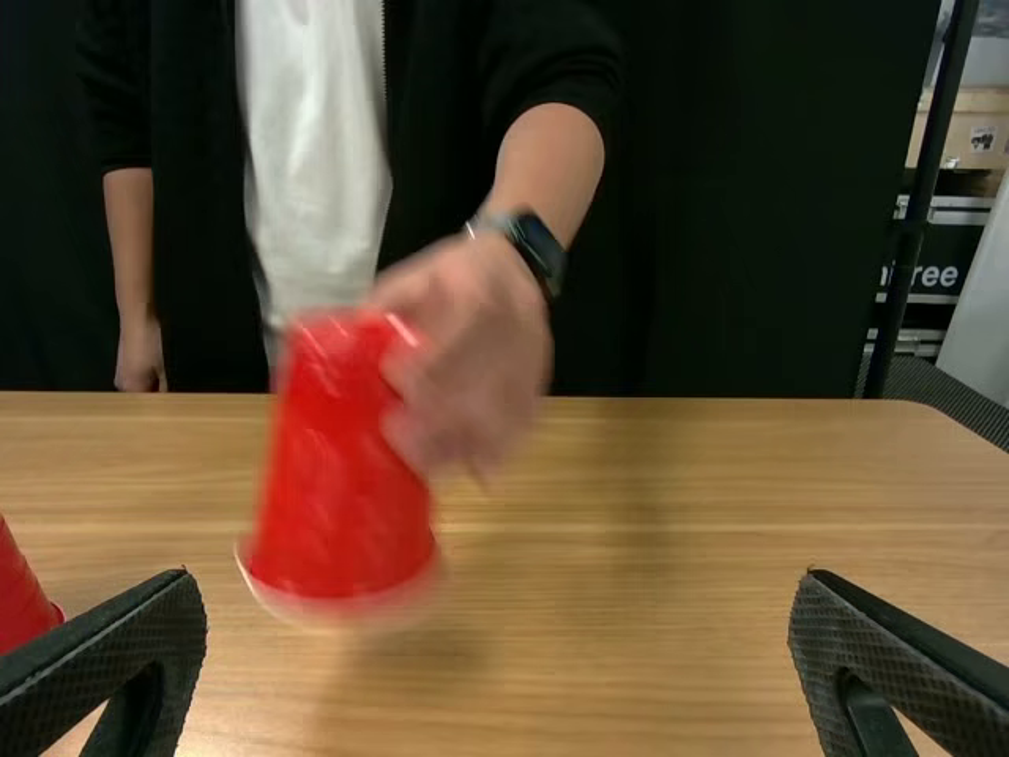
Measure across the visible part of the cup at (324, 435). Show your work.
Real size ≈ 12.7 cm
Edge pixels: (312, 318), (344, 623)
Size in pixels = sqrt((344 - 312)^2 + (623 - 318)^2) = 307 px
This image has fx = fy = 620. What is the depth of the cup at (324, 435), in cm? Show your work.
Distance = focal length * real size / size in pixels = 620 * 12.7 / 307 = 25.6 cm
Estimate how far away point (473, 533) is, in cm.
42.5
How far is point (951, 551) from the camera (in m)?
0.411
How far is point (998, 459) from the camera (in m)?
0.526
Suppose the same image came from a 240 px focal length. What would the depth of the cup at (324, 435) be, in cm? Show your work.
Distance = focal length * real size / size in pixels = 240 * 12.7 / 307 = 9.9 cm
